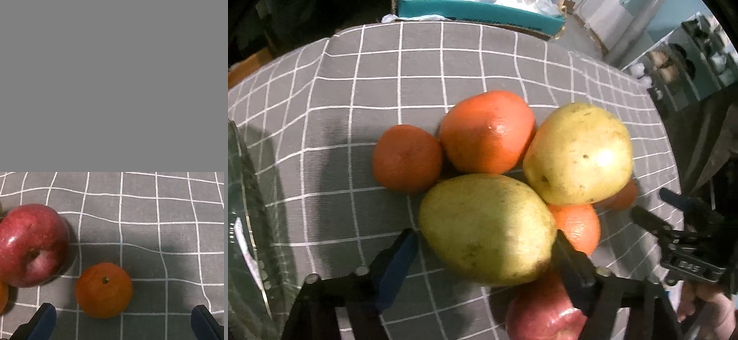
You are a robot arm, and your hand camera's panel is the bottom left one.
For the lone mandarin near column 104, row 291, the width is 4 centimetres.
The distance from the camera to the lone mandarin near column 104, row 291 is 13 centimetres.
